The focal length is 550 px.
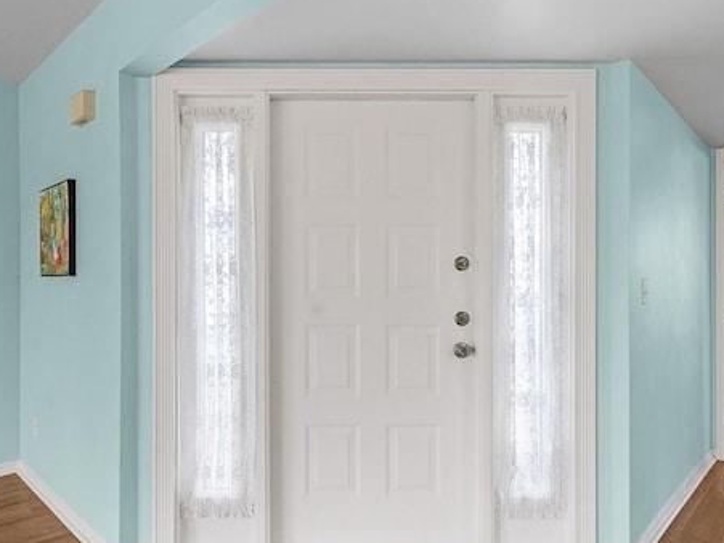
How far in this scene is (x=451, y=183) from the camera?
2.43m

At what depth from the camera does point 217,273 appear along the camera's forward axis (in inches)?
97.8

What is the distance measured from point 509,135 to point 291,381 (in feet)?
4.84

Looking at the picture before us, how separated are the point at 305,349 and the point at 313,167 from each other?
82 centimetres

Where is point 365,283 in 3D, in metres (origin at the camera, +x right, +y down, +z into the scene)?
(0.02, 0.05, 2.48)

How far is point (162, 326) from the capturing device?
2466mm

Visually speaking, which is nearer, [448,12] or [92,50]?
[448,12]

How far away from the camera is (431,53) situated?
2272 mm

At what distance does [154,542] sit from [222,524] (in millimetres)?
281

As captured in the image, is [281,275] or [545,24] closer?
[545,24]

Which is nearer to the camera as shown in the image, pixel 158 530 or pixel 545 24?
pixel 545 24

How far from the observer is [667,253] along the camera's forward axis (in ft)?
8.93

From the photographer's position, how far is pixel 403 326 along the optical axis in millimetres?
2478

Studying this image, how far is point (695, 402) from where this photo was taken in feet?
10.6

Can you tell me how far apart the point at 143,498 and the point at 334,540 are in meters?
0.85

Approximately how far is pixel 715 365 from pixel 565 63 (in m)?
2.54

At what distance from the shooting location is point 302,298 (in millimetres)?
2517

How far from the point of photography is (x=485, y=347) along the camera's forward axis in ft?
7.72

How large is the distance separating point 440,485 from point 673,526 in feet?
4.18

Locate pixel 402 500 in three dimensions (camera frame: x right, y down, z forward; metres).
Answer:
(0.19, 1.03, 2.48)

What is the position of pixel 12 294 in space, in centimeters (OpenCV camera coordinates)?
(-214, 14, 360)
